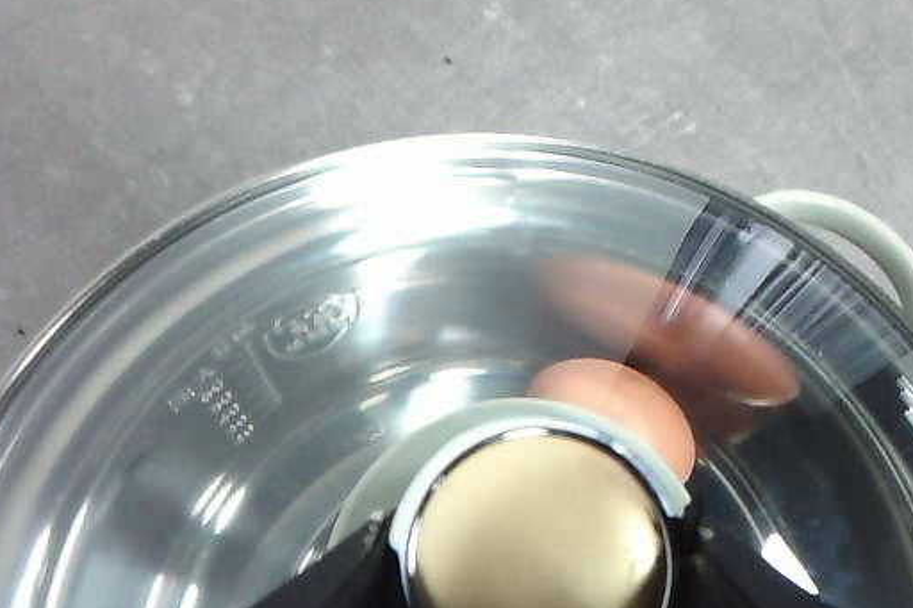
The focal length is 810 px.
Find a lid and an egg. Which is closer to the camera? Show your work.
Lid: pixel (170, 457), depth ≈ 19.6 cm
Egg: pixel (608, 389), depth ≈ 23.2 cm
Depths: 19.6 < 23.2
Answer: lid
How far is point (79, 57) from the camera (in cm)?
38.8
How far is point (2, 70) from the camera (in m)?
0.38
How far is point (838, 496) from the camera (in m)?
0.22
